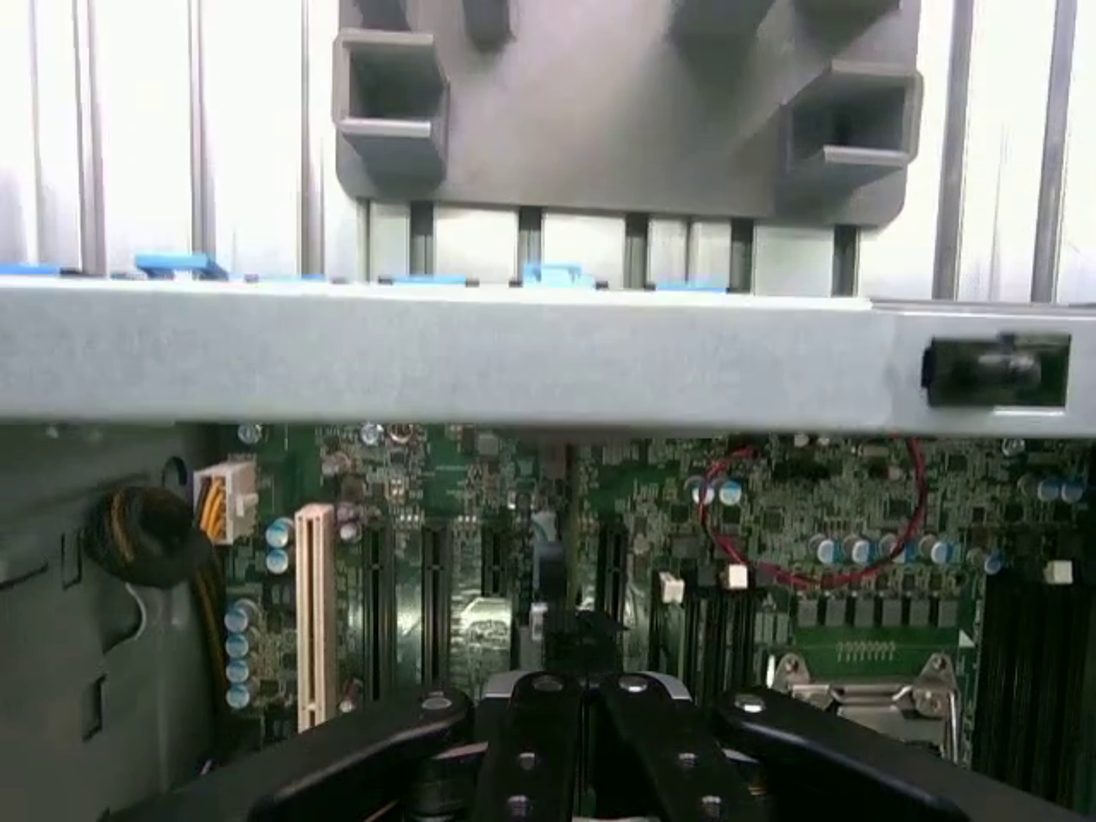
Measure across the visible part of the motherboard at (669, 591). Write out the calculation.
True size ~ 27.3 cm
Opposite edges: (229, 579), (984, 601)
Size in pixels = sqrt((984 - 229)**2 + (601 - 579)**2) = 755 px
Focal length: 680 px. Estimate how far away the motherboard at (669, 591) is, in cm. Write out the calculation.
Depth = focal length * true size / size in pixels = 680 * 27.3 / 755 = 24.6 cm
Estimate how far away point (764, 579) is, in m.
0.224
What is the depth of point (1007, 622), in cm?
24.4
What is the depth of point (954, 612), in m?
0.241
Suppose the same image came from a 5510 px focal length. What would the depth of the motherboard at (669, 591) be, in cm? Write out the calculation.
Depth = focal length * true size / size in pixels = 5510 * 27.3 / 755 = 199.2 cm
